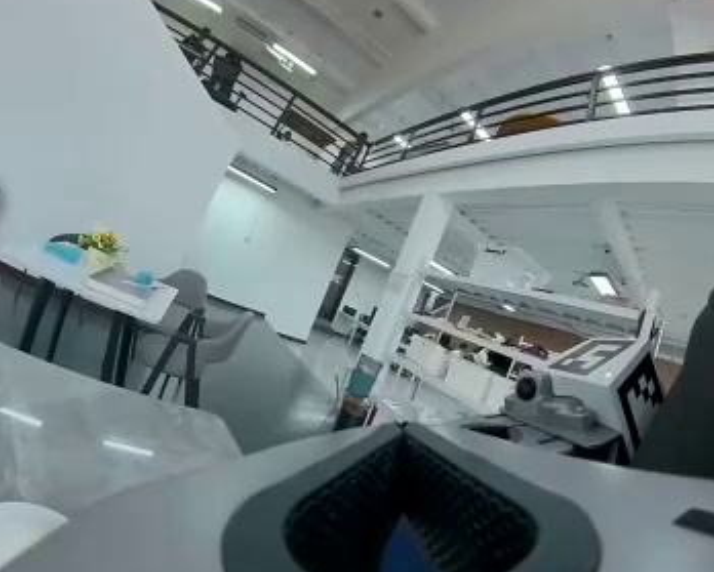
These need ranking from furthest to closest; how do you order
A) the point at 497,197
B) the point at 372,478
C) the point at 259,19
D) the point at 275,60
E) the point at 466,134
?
1. the point at 275,60
2. the point at 259,19
3. the point at 466,134
4. the point at 497,197
5. the point at 372,478

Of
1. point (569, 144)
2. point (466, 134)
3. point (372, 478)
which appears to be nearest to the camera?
point (372, 478)

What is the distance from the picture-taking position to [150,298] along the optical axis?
125.6 cm

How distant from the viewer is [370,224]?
17.428ft

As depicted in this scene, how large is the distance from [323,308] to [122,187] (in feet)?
12.38

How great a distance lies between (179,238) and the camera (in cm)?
279.8

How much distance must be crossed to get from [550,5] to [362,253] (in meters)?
4.77

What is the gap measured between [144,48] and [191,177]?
140.1cm

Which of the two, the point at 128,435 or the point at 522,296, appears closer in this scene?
the point at 128,435

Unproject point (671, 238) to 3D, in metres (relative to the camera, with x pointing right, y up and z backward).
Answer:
(2.660, 0.379, -1.835)

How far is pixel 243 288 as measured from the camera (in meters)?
5.17

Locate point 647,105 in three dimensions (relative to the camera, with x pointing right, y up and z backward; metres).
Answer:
(3.027, 1.918, -2.125)

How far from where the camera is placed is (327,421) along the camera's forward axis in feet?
9.12

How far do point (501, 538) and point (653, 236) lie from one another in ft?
10.45

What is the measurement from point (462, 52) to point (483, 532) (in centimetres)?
528.6

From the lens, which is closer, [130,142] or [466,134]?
[130,142]

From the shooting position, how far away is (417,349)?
2.44 m

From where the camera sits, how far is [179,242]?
2.80 meters

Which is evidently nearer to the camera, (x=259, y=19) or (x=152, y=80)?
(x=152, y=80)

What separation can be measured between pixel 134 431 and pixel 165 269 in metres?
2.75

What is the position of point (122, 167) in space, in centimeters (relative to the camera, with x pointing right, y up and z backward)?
(-217.4, 104.9, -241.3)

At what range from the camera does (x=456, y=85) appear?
469.3 cm

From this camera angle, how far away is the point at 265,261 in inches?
208.56
